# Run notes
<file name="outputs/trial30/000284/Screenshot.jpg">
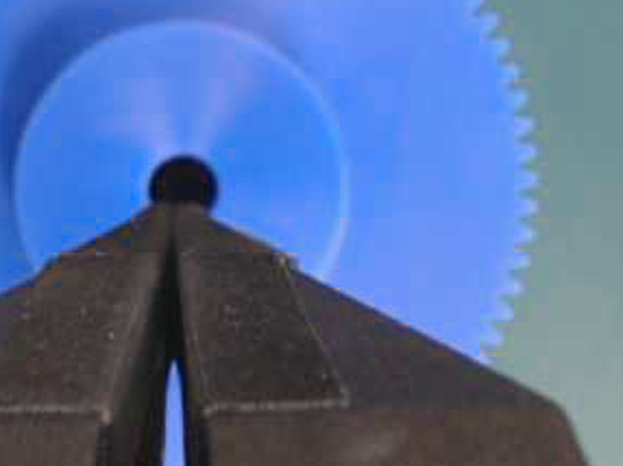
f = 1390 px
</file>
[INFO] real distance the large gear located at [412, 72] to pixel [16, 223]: 0.076m.
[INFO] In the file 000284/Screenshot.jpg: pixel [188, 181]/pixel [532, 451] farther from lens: Pixel [188, 181].
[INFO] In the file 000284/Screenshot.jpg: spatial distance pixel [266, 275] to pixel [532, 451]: 0.045m.
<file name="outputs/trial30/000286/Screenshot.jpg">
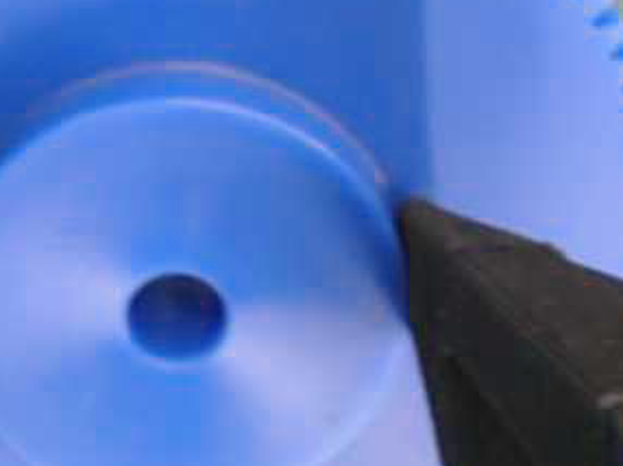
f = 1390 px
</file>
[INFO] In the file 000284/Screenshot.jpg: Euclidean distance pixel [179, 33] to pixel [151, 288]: 0.109m.
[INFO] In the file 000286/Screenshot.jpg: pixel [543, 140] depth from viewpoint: 0.171m.
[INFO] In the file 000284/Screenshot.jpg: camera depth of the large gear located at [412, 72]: 0.250m.
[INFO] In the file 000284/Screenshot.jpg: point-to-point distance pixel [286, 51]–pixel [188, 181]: 0.029m.
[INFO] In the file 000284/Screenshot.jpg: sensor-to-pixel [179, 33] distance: 0.236m.
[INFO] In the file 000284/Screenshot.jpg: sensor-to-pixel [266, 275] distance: 0.133m.
